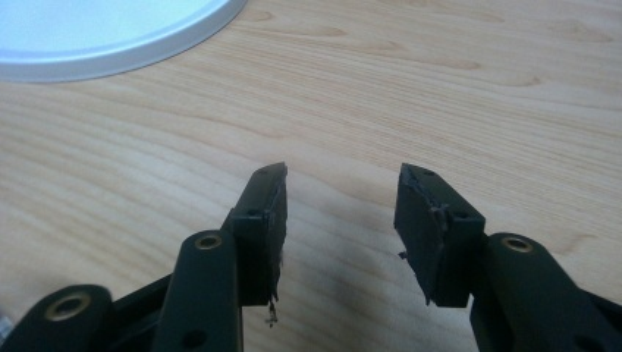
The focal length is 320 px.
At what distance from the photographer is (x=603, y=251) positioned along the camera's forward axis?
12.5 centimetres

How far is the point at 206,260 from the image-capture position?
6.4cm

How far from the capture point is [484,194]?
13.8 centimetres

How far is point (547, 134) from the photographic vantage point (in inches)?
6.22

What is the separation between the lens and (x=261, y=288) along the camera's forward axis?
0.077 m

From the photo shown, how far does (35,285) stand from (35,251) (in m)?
0.014

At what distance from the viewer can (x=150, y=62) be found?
0.584 ft

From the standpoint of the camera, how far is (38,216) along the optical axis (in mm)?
126

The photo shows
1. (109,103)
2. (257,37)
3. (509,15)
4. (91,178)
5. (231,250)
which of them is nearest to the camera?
(231,250)

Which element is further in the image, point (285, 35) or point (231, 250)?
point (285, 35)

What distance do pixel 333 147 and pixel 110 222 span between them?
98mm

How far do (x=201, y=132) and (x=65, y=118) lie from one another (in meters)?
0.069

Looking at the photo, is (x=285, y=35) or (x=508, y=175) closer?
(x=508, y=175)

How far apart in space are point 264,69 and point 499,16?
168 mm

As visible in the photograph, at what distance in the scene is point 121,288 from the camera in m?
0.112

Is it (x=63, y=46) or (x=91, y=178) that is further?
(x=63, y=46)

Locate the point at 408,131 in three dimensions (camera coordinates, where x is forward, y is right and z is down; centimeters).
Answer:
(15.6, 4.8, -2.2)

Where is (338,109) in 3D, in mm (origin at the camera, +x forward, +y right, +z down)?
(164, 14, -34)

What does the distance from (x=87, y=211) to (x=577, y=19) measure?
312 millimetres

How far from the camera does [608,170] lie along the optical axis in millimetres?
147

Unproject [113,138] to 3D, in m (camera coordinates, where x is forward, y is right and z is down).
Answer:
(0.149, -0.092, -0.017)

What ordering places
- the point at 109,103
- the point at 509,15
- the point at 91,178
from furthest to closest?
the point at 509,15 → the point at 109,103 → the point at 91,178
